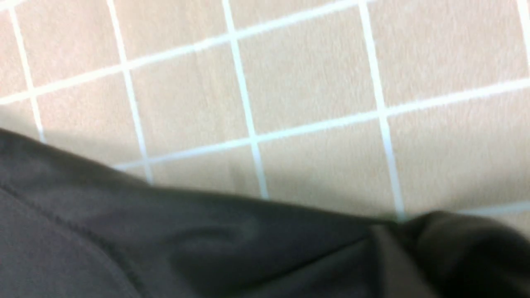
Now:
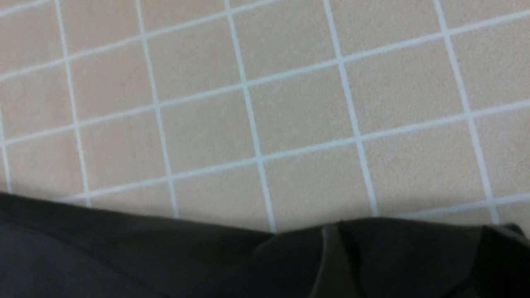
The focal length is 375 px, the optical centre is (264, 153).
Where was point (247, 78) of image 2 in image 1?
out of view
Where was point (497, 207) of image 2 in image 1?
out of view
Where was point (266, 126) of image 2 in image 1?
out of view
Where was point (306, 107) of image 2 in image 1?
out of view
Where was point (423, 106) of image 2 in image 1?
out of view
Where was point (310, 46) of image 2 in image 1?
out of view
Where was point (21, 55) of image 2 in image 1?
out of view
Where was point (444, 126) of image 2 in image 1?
out of view
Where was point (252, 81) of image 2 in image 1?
out of view
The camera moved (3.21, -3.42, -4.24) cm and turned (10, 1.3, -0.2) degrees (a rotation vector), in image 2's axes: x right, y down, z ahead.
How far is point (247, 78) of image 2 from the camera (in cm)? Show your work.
Match in image 1: out of view, so can't triangulate
Estimated depth ≈ 18.5 cm
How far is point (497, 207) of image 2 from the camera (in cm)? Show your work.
Match in image 1: out of view, so can't triangulate
Estimated depth ≈ 16.2 cm
